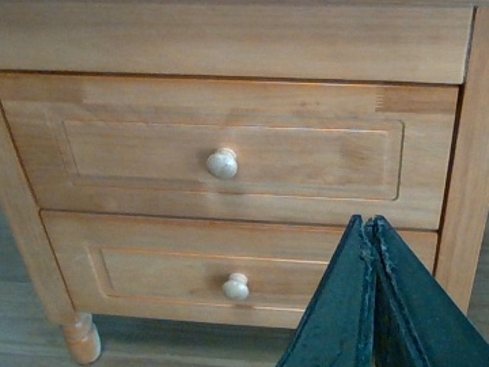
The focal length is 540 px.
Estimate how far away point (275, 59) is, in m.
0.40
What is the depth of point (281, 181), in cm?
46.0
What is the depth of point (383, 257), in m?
0.09
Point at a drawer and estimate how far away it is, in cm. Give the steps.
Position in the image: (114, 144)
Edge pixels: (17, 144), (449, 158)
Apparent size = √((449 - 17)² + (158 - 144)²) = 432 px
Physical size ≈ 36.6 cm
Distance from the camera = focal length · physical size / apparent size = 540 · 36.6 / 432 = 45.8 cm
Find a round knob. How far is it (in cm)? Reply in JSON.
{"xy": [223, 161], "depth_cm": 43.3}
